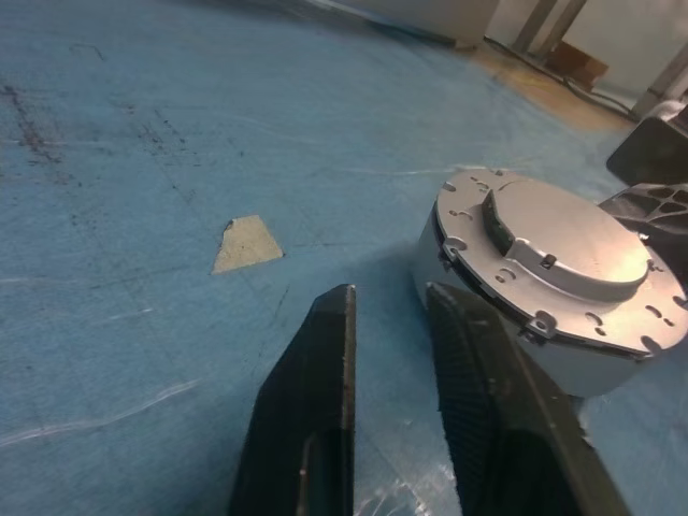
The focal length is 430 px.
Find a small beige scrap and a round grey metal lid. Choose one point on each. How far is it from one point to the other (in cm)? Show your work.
Small beige scrap: at (249, 244), depth ≈ 15.5 cm
Round grey metal lid: at (543, 249), depth ≈ 13.7 cm
Offset in the image plane ≈ 9.9 cm
Depth offset = 15.5 − 13.7 = 1.8 cm
Total distance = √(offset in the image plane² + depth offset²) = √(9.9² + 1.8²) = 10.1 cm
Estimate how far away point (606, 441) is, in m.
0.15
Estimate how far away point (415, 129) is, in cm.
32.4
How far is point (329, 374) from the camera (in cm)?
6.7
